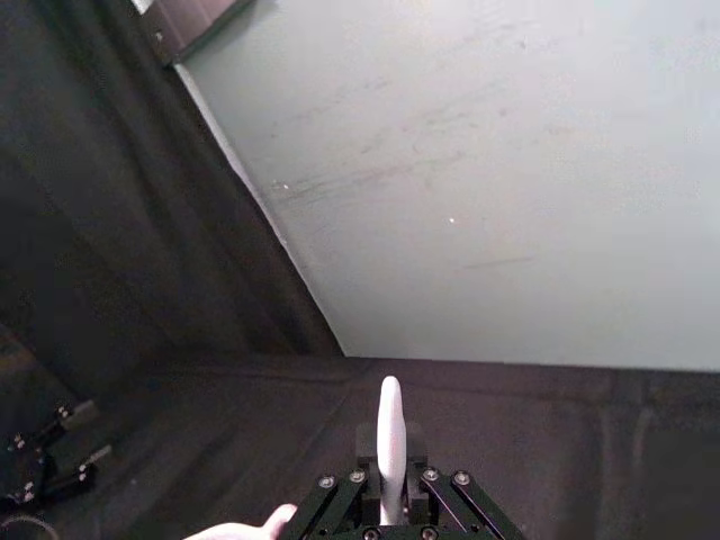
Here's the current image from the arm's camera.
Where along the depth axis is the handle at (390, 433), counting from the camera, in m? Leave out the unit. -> 0.142
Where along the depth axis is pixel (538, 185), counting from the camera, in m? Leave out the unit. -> 0.634
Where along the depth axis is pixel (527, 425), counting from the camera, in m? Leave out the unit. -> 0.358
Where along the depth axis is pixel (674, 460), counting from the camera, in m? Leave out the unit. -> 0.286
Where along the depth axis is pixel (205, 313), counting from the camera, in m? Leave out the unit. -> 0.958
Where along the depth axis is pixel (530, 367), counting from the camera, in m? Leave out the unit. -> 0.407
